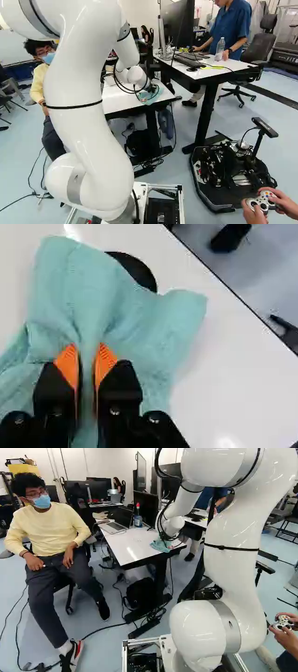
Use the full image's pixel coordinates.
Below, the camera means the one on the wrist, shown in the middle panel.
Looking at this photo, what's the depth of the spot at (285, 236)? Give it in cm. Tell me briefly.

Estimated at 142.1 centimeters.

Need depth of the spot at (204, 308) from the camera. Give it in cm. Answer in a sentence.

It's about 22.6 centimeters away.

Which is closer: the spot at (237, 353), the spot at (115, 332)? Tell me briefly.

Should be the spot at (115, 332).

